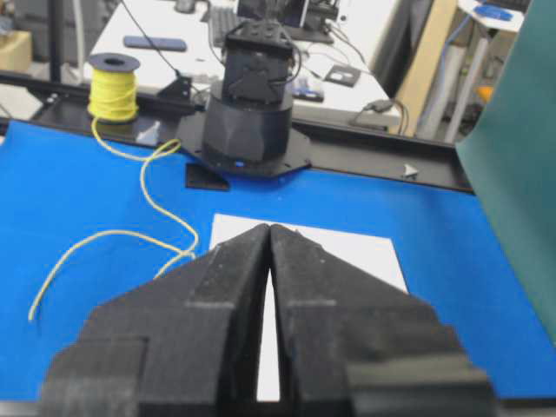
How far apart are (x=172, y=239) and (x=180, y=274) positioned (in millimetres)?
518

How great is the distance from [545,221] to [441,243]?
127 mm

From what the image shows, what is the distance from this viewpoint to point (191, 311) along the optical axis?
0.262ft

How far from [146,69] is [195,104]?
0.818 ft

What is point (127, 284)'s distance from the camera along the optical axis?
540 mm

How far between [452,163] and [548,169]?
1.031 ft

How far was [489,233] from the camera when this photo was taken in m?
0.728

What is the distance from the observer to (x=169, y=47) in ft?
3.981

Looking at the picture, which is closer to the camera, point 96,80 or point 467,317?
point 467,317

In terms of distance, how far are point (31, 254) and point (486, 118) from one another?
23.29 inches

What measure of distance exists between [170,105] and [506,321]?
1.930ft

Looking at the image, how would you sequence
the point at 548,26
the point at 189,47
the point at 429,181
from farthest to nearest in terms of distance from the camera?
the point at 189,47 → the point at 429,181 → the point at 548,26

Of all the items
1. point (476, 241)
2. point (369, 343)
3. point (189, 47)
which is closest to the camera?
point (369, 343)

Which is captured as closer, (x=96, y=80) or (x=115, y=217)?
(x=115, y=217)

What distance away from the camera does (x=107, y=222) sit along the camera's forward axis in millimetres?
615

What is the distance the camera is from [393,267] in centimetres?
63.3

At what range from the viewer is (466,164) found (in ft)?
2.708

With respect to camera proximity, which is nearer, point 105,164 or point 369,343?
point 369,343

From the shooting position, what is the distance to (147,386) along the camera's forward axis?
66mm

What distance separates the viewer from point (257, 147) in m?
0.732

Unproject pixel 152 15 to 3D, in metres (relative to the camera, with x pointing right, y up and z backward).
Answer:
(-0.316, 0.522, -1.461)

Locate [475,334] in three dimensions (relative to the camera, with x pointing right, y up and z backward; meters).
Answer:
(0.197, -0.116, -0.554)

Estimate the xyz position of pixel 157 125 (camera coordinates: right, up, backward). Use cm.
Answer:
(-17.4, 13.6, -84.3)
